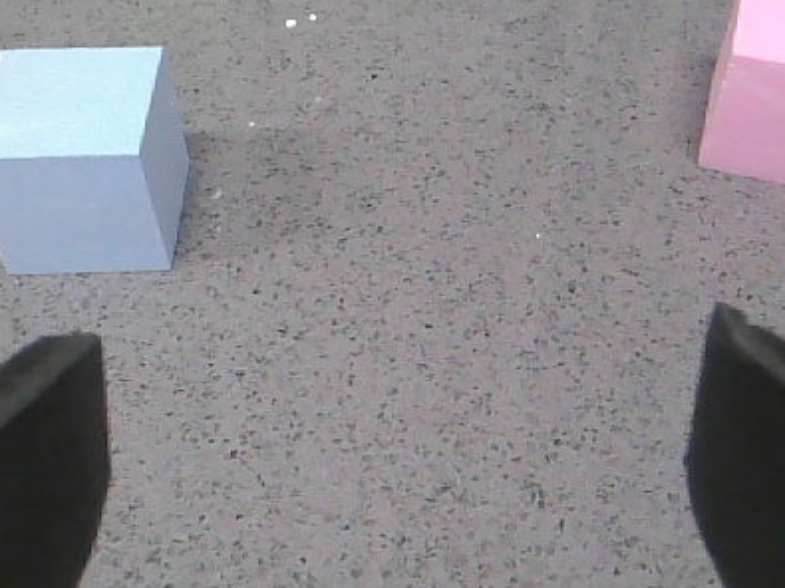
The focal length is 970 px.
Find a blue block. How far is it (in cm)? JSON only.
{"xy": [72, 161], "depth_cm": 32.8}
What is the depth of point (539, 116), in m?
0.430
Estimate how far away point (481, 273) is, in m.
0.366
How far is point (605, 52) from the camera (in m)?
0.462
